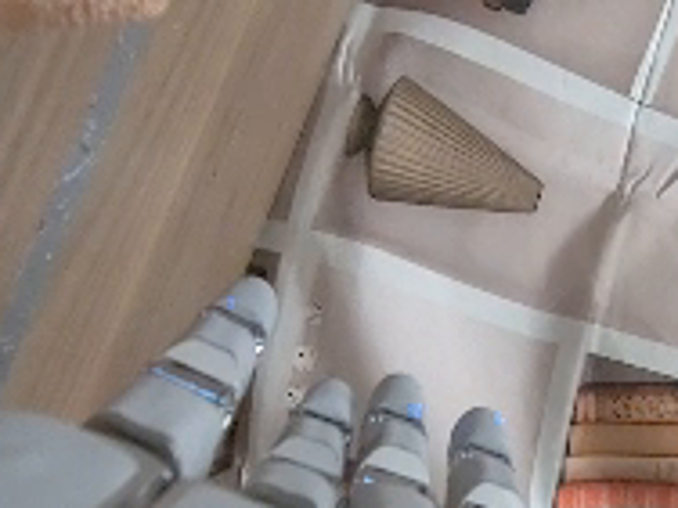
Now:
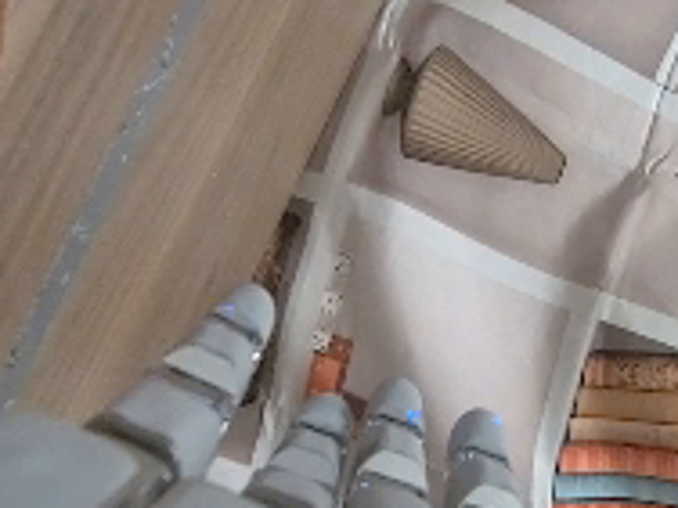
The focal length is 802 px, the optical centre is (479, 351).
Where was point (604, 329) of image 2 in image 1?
[593, 362]
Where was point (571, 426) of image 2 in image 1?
[566, 466]
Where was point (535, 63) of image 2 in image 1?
[503, 88]
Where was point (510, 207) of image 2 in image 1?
[487, 241]
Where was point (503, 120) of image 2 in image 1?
[473, 150]
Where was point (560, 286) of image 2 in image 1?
[545, 320]
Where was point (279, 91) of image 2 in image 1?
[229, 148]
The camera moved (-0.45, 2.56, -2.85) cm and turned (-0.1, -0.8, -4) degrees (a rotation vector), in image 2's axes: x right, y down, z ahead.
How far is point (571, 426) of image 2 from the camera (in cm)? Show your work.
Match in image 1: (566, 466)
Lens distortion: small, but non-square pixels can throw off triangulation
Depth by eye ≈ 57.0 cm
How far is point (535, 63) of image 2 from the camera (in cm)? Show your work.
Match in image 1: (503, 88)
Lens distortion: small, but non-square pixels can throw off triangulation
Depth by eye ≈ 56.0 cm
